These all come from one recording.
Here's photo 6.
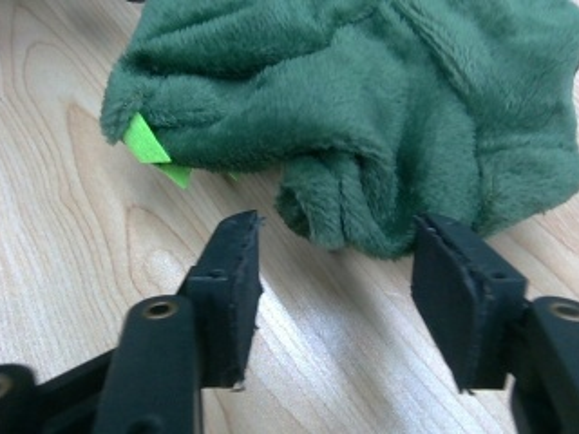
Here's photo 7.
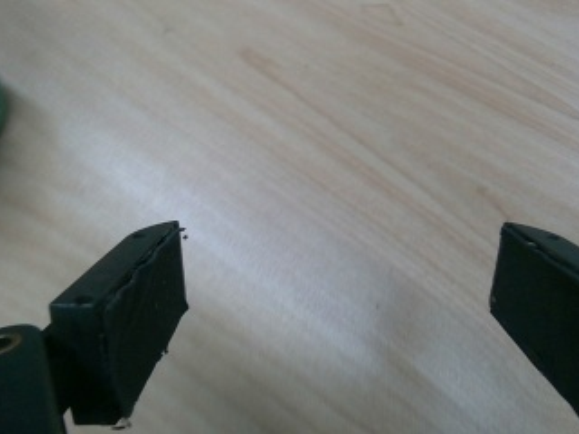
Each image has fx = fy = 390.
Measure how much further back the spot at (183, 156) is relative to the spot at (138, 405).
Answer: 32 mm.
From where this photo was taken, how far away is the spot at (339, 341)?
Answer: 133 mm.
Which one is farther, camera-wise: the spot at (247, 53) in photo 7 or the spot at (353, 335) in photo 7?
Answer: The spot at (247, 53) in photo 7.
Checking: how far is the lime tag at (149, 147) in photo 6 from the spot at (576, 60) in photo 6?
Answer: 127 mm.
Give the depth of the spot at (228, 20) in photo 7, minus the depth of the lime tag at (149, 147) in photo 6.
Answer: 71 mm.
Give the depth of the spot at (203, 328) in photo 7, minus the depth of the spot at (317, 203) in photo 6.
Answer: 37 mm.
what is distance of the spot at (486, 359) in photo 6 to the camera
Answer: 72 mm.
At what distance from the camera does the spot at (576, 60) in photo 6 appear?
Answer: 113 mm.
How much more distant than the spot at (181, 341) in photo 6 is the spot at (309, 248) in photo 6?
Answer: 80 mm.
